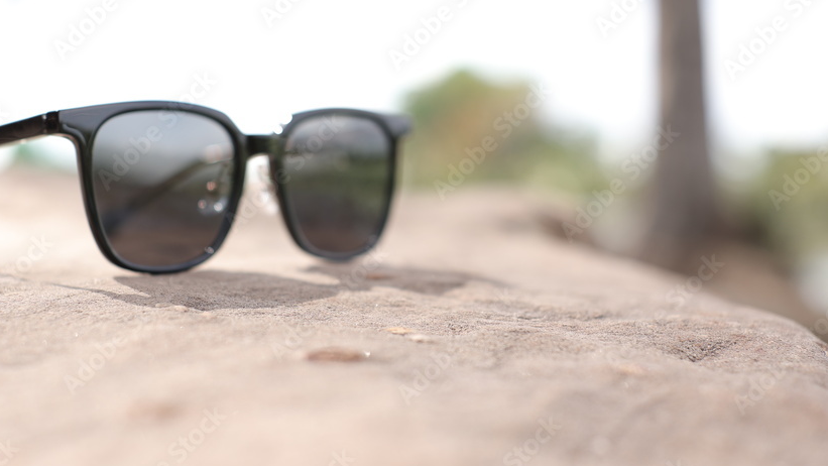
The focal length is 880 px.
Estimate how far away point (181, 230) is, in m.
0.289
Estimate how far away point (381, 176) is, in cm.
36.4
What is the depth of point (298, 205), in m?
0.326
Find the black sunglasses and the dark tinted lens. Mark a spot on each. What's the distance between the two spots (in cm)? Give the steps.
Black sunglasses: at (202, 178), depth: about 30.0 cm
Dark tinted lens: at (162, 185), depth: about 29.3 cm
Difference in the image plane: about 1.2 cm
Depth difference = 30.0 - 29.3 = 0.7 cm
Straight-line distance = sqrt(difference in the image plane^2 + depth difference^2) = sqrt(1.2^2 + 0.7^2) = 1.4 cm
